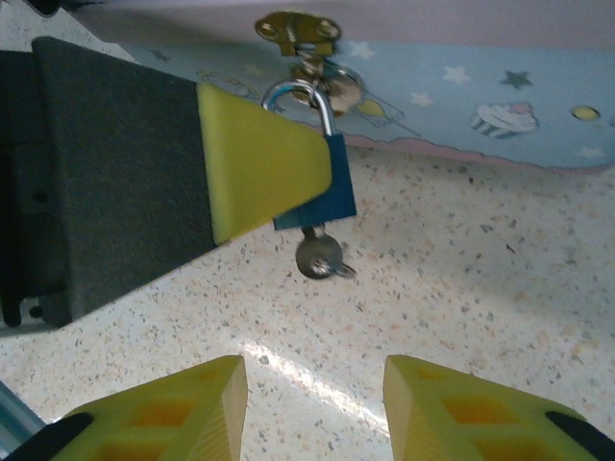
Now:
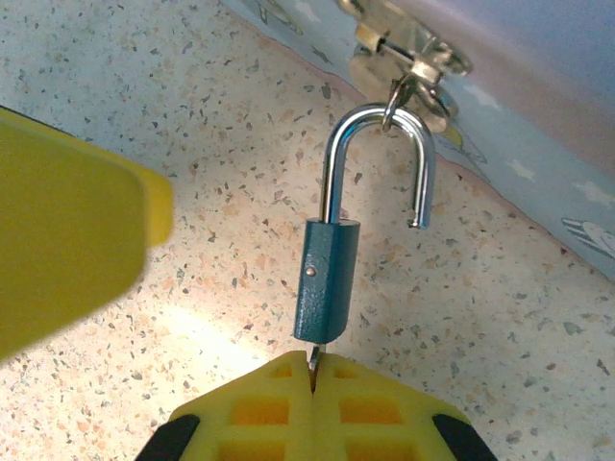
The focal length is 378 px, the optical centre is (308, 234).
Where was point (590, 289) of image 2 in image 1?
[492, 201]
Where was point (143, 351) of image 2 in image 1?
[227, 306]
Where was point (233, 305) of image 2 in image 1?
[278, 263]
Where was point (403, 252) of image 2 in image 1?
[374, 204]
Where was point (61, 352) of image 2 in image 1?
[176, 320]
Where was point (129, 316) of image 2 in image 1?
[215, 286]
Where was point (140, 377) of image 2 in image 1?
[228, 324]
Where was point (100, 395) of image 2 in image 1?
[204, 342]
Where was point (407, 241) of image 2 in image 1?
[376, 197]
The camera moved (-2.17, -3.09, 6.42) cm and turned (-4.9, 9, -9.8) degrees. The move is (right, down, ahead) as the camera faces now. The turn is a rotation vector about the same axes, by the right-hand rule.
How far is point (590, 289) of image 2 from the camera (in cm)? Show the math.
Match in image 1: (492, 201)
Lens distortion: small
Corrected for the turn = (492, 201) rotated by (4.9, -9, 9.8) degrees = (430, 197)
Shift in x = 430 - 590 = -160 px
Pixels from centre = 430 - 308 = 122 px
Depth = (focal length * move right - pixels from centre * move ahead) / shift = (378 * (-2.17) - 122 * 6.42) / (-160) = (-820.26 - 783.24) / (-160) = -1603.5 / (-160) = 10.0 cm
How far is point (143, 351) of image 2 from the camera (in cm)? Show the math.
Match in image 1: (227, 306)
Lens distortion: small
Corrected for the turn = (227, 306) rotated by (4.9, -9, 9.8) degrees = (155, 255)
Shift in y = 255 - 351 = -96 px
Pixels from centre = 255 - 234 = 21 px
Depth = (focal length * move down - pixels from centre * move ahead) / shift = (378 * (-3.09) - 21 * 6.42) / (-96) = (-1168.02 - 134.82) / (-96) = -1302.84 / (-96) = 13.6 cm
